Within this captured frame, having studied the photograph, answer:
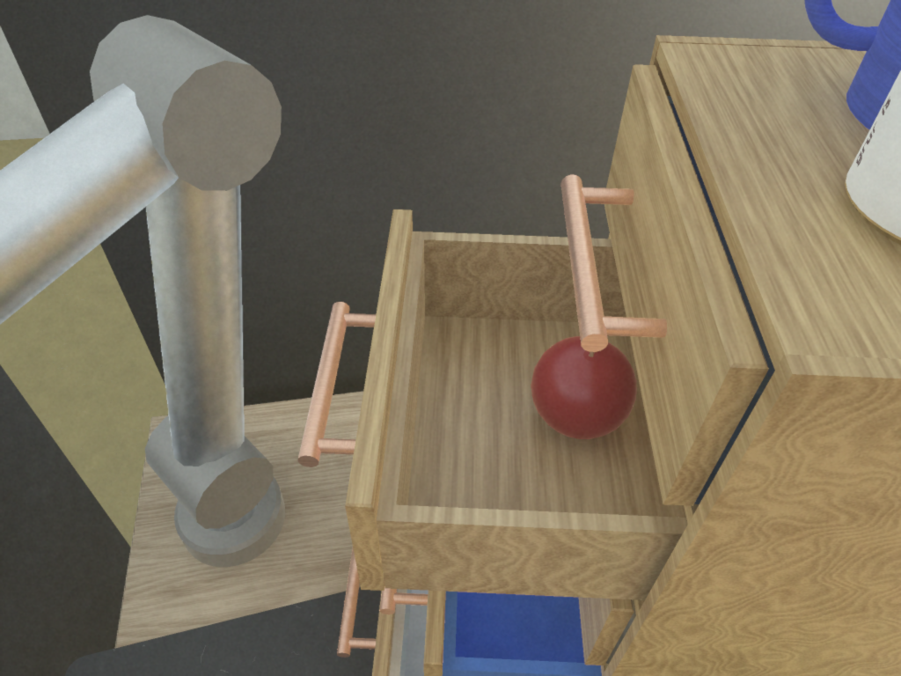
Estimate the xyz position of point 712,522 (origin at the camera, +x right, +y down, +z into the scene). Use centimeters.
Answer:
(10.0, 7.1, 25.9)

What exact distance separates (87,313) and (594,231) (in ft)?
5.379

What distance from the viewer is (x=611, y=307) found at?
0.468 metres

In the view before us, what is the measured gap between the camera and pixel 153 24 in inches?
16.10

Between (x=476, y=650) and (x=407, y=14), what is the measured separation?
1.762ft

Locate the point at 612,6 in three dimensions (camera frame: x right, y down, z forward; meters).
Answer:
(0.151, -0.309, 0.630)

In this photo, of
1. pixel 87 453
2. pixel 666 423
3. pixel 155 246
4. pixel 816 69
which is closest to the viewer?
pixel 666 423

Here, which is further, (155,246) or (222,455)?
(222,455)

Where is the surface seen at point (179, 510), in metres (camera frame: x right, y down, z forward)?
(-0.269, 0.171, 0.670)

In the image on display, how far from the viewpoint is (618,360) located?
384 mm

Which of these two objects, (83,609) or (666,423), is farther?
(83,609)

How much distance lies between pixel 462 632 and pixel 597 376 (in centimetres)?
26.4

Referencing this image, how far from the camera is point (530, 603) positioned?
0.538 meters

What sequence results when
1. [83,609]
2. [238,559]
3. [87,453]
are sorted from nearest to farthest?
[238,559]
[83,609]
[87,453]

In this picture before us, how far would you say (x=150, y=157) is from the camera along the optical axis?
39.0cm

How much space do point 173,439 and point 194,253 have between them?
19.8cm

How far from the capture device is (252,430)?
779 millimetres

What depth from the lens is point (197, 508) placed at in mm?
574

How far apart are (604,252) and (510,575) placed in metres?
0.210

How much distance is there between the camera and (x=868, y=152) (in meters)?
0.239

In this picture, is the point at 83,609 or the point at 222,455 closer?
the point at 222,455

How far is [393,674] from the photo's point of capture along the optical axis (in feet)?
1.729

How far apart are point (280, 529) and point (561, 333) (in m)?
0.386
